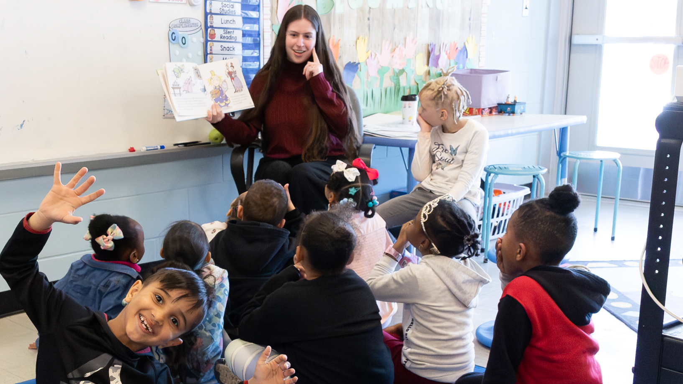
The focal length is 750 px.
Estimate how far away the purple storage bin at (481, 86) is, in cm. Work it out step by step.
Edge pixels: (451, 75), (510, 75)
True size ≈ 37.0 cm
Size in pixels = 510 - 451 = 59 px
Depth = focal length × true size / size in pixels = 750 × 37.0 / 59 = 470.3 cm
